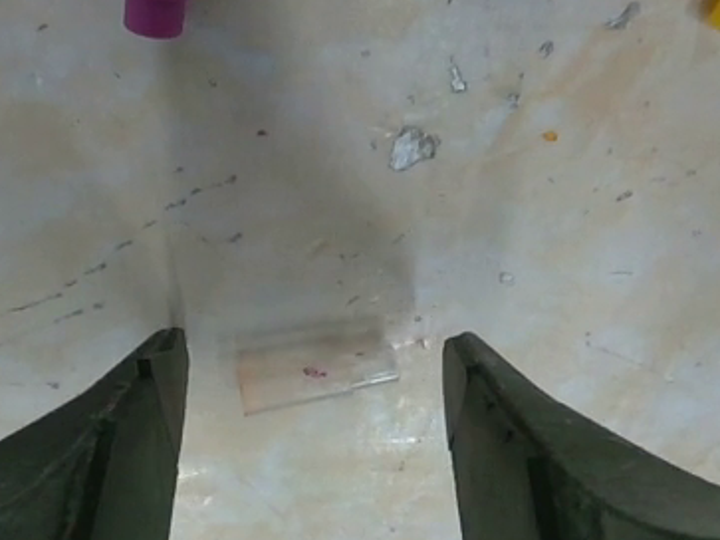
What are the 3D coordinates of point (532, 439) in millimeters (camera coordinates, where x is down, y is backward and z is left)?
(20, -94, -20)

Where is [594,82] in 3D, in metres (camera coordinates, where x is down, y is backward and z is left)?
(-0.034, -0.143, -0.042)

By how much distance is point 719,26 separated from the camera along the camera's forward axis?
13.8 centimetres

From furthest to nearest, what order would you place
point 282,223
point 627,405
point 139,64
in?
1. point 627,405
2. point 282,223
3. point 139,64

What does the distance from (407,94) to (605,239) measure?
0.057m

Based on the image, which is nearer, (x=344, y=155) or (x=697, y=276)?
(x=344, y=155)

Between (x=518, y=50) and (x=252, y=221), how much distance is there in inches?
2.20

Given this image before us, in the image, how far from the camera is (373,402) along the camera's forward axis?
0.175 m

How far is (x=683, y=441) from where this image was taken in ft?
0.691

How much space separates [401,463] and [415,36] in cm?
10.4

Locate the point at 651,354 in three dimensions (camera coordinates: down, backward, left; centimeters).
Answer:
(2.0, -18.8, -6.9)

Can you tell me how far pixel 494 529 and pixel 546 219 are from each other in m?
0.070

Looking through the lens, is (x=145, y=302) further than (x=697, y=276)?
No

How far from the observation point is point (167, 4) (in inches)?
4.26

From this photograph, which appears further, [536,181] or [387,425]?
[387,425]

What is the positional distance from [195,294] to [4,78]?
52 millimetres

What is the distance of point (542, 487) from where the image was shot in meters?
0.085

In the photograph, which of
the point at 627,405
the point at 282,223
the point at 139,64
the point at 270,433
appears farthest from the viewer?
the point at 627,405

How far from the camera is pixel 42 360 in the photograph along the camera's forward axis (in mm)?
147

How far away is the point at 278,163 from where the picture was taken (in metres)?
0.136

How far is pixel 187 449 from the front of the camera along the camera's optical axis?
169 millimetres

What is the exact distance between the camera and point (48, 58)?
0.382 feet

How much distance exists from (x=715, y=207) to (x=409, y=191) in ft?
0.226
